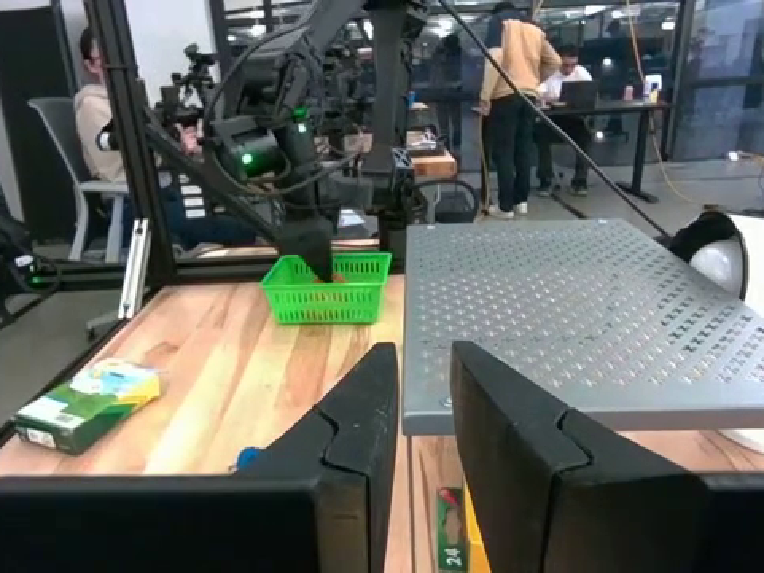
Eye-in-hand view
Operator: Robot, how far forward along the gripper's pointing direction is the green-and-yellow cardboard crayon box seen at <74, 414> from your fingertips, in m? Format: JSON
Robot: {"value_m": 0.274}
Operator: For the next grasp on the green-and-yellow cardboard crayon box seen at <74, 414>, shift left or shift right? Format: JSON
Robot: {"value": "left"}
